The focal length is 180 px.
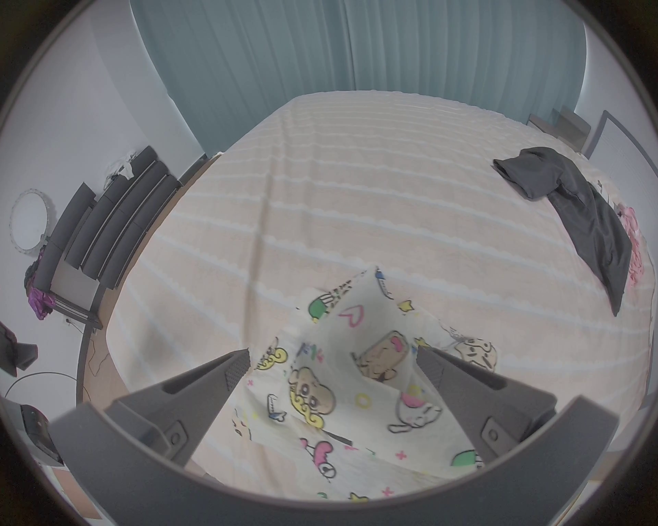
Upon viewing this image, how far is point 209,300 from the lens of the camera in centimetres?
24.0

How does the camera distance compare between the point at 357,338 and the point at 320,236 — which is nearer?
the point at 357,338

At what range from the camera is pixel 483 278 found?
19.5 centimetres

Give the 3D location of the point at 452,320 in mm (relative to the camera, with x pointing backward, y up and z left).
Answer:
(-181, -69, -149)

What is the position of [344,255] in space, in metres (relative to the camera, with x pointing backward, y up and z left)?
(-0.244, 0.010, -0.022)

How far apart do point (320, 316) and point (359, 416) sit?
0.095 metres

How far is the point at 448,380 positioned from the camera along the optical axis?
61mm

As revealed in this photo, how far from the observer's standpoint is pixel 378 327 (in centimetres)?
14.3

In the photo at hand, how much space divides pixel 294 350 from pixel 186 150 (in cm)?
228.9

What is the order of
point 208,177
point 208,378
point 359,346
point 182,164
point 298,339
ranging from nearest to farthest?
point 208,378, point 359,346, point 298,339, point 208,177, point 182,164

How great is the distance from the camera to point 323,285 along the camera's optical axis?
0.747ft

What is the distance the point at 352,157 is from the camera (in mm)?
364

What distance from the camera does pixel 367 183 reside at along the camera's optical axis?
12.27 inches

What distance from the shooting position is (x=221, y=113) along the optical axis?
1.170 metres

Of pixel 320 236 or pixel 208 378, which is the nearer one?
pixel 208 378

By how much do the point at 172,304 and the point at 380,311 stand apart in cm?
34.1

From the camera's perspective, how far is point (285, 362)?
0.159 metres

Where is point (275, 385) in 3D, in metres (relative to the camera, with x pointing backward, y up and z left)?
(-0.147, -0.118, 0.051)

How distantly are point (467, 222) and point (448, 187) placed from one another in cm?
8.8

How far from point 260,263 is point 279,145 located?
1.318 ft

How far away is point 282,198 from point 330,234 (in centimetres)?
13.7

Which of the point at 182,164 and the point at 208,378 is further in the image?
the point at 182,164

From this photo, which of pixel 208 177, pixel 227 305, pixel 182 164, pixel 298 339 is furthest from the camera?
pixel 182 164
